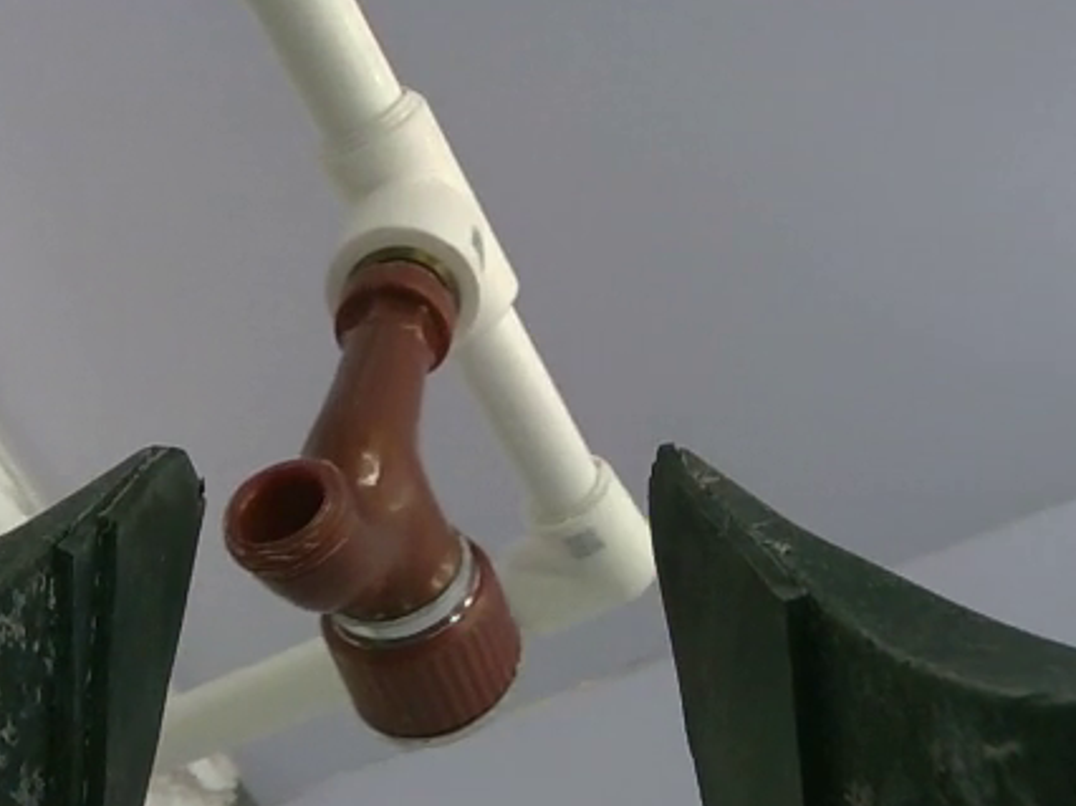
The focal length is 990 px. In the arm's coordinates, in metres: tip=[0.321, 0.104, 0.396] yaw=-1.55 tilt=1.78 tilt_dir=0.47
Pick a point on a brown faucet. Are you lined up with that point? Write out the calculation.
Brown faucet: pixel (392, 499)
Spot straight below the gripper: (344, 503)
Offset right in the picture ≈ 0.010 m
Offset up in the picture ≈ 0.016 m
Picture right, in the arm's axes = (cos(yaw), sin(yaw)) = (cos(-1.55), sin(-1.55)) = (0.021, -1.000)
Picture up, in the arm's axes = (-sin(yaw), cos(yaw)) = (1.000, 0.021)
Move = offset right × picture right + offset up × picture up = 0.010 × (0.021, -1.000) + 0.016 × (1.000, 0.021) = (0.016, -0.010) m
New position = tip + move = (0.321, 0.104) + (0.016, -0.010) = (0.337, 0.094) m
Length of the move = √(0.016² + (-0.010)²) = 0.019 m
Lined up (within 0.02 m)? 0.019 < 0.02, so yes
